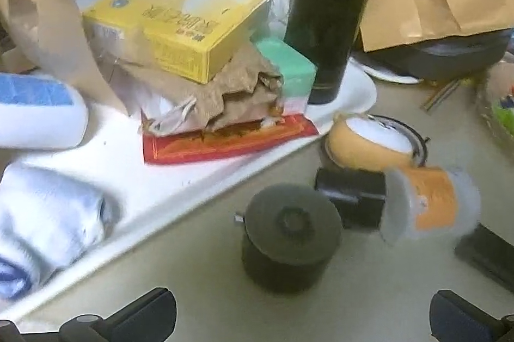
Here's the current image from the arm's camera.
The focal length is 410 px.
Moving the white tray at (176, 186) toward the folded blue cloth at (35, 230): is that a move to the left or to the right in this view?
Left.
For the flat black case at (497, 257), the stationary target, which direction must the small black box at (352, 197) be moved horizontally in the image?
Right.
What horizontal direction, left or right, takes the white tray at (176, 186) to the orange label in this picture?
Right.
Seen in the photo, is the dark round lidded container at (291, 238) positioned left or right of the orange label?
Left.
